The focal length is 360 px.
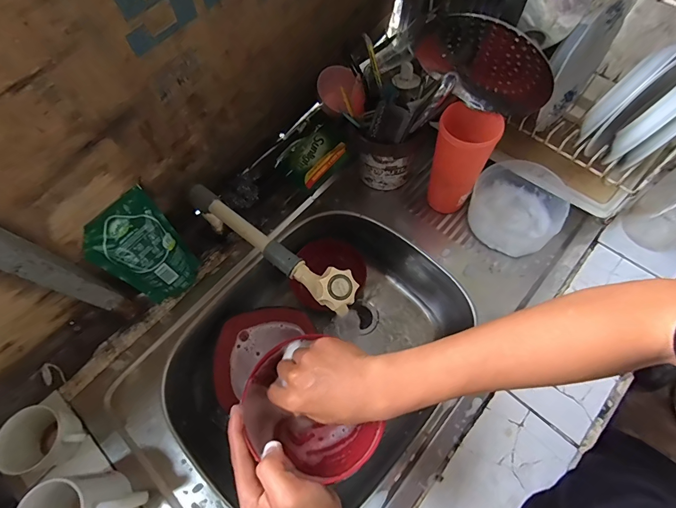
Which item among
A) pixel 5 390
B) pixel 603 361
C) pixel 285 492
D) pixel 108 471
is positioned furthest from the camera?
pixel 5 390

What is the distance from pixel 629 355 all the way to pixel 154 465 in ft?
1.854

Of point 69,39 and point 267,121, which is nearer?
point 69,39

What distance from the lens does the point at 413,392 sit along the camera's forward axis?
11.99 inches

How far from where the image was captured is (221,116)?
544mm

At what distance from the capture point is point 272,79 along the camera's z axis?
581mm

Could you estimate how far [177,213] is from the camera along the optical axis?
604 millimetres

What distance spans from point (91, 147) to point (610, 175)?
73.8cm

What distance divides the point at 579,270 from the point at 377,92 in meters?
0.435

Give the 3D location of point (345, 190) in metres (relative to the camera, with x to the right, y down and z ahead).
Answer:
(0.014, -0.123, 0.689)

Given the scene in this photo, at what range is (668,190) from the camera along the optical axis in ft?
1.962

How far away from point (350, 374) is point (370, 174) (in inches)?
16.31

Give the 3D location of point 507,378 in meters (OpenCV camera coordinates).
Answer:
(0.135, 0.100, 0.286)

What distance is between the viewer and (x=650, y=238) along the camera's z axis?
58.5 centimetres

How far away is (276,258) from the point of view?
49.6 cm

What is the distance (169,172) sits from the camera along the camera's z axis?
529mm

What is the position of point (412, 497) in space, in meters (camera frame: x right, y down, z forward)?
(0.095, 0.312, 0.459)

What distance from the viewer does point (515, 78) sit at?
1.413ft

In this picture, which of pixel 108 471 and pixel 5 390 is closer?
pixel 108 471

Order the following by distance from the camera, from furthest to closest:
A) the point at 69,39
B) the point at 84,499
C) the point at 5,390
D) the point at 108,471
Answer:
1. the point at 5,390
2. the point at 108,471
3. the point at 84,499
4. the point at 69,39

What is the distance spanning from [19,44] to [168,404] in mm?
477

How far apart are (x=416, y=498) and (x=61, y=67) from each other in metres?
0.619

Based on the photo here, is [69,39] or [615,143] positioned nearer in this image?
[69,39]
